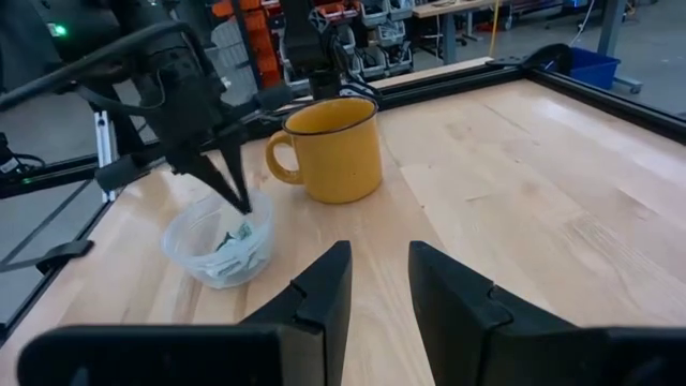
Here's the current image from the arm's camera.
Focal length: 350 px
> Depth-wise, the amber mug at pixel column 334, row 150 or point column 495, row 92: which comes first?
amber mug at pixel column 334, row 150
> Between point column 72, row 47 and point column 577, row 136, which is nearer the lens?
point column 72, row 47
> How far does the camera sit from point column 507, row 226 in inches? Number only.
12.8
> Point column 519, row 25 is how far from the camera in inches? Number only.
159.7
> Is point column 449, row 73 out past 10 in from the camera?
Yes
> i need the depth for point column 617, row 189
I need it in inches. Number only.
13.4
